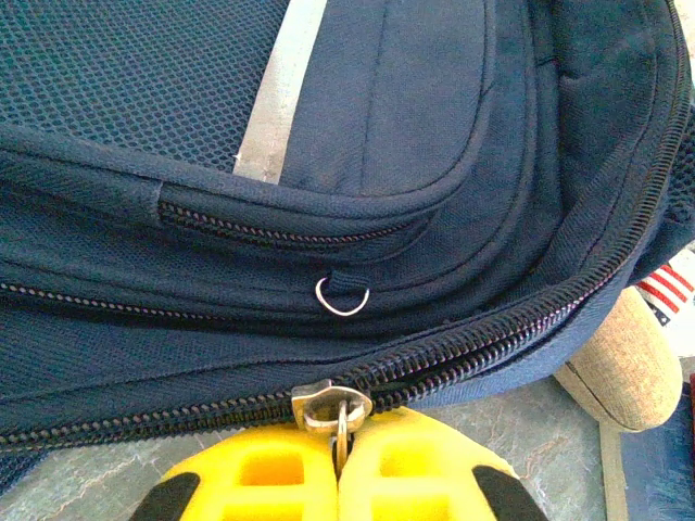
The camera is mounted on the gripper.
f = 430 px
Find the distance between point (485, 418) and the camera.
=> Around 19 cm.
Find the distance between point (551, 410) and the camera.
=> Around 21 cm.
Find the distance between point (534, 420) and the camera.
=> Around 20 cm.
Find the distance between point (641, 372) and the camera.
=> Around 19 cm.
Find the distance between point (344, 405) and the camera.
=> Around 8 cm.
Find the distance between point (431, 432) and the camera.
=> Around 7 cm.
